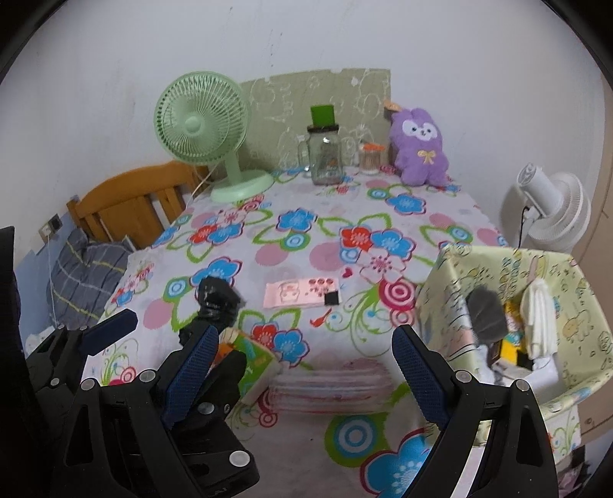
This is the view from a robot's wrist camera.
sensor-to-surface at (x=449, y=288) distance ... 14.9 centimeters.
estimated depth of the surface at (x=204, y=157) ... 43.6 centimeters.
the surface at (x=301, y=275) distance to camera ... 31.3 centimeters.
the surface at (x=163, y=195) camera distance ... 70.3 centimeters.
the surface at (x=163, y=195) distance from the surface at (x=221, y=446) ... 85.4 centimeters.
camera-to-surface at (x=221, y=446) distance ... 5.8 centimeters.
